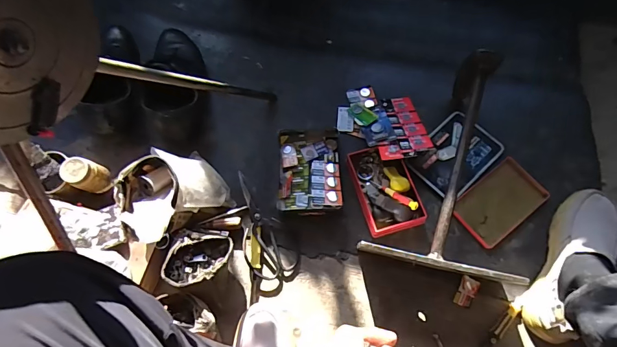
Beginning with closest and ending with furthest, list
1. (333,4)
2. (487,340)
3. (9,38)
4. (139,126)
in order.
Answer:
(9,38), (487,340), (139,126), (333,4)

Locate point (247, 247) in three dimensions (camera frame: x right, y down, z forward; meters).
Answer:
(-0.103, 0.126, 0.658)

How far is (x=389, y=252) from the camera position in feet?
1.869

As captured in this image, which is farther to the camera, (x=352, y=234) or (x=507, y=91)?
(x=507, y=91)

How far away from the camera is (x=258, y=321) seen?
0.594 meters

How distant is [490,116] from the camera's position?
29.58 inches

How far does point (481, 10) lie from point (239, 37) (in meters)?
0.498

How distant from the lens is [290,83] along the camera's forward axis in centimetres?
77.1

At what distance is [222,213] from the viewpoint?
0.672m

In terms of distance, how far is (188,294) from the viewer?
1.964ft

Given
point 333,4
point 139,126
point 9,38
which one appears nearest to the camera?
point 9,38

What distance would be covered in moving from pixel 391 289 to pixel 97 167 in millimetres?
535

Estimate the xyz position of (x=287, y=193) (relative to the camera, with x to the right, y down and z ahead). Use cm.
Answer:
(-3.7, 3.5, 68.3)

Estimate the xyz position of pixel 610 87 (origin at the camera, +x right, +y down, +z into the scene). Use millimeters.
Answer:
(580, -166, 743)

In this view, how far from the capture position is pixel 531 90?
2.435 ft

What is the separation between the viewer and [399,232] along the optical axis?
66.7 cm

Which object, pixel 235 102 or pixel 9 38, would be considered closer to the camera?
pixel 9 38

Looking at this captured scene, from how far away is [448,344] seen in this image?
0.611 m

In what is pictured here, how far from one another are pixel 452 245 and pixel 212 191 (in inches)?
16.47

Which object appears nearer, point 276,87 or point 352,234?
point 352,234

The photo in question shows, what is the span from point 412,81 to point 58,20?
615mm

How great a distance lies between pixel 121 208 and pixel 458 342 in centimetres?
57.7

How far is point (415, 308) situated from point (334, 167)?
275mm
